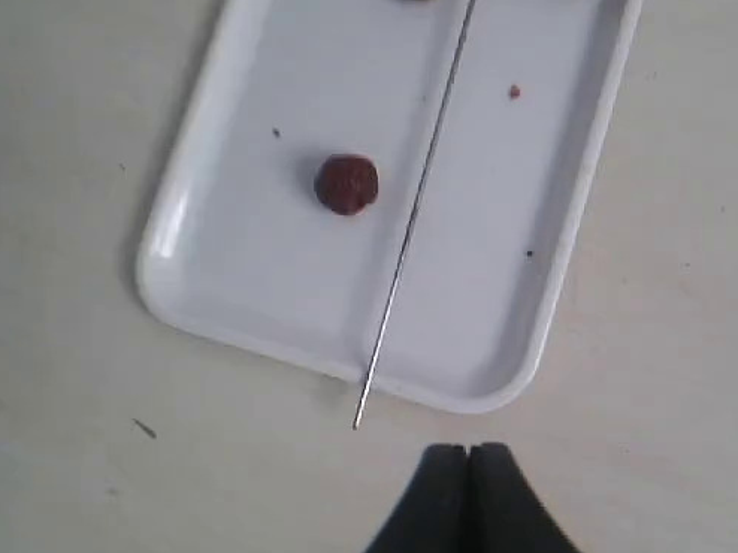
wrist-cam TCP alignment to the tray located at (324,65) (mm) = 63 to the left, 53 up
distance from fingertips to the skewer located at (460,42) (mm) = 260
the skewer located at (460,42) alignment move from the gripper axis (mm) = 1 to the right, 63 up
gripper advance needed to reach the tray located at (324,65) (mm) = 263
